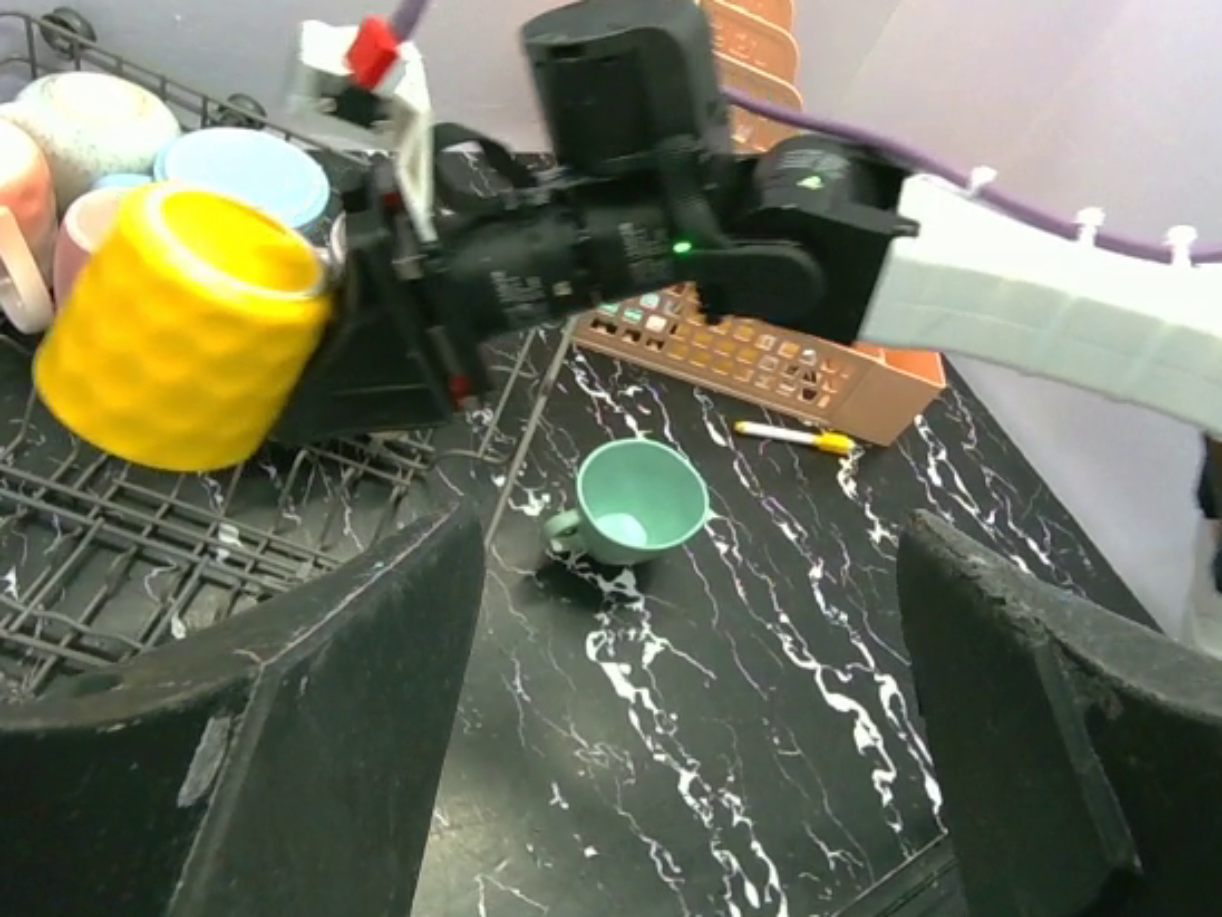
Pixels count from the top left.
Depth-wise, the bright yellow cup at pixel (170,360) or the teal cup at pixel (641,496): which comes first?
the bright yellow cup
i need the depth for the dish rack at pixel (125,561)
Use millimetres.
It's about 473 millimetres away.
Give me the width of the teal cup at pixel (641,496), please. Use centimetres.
I'd estimate 8.3 centimetres.
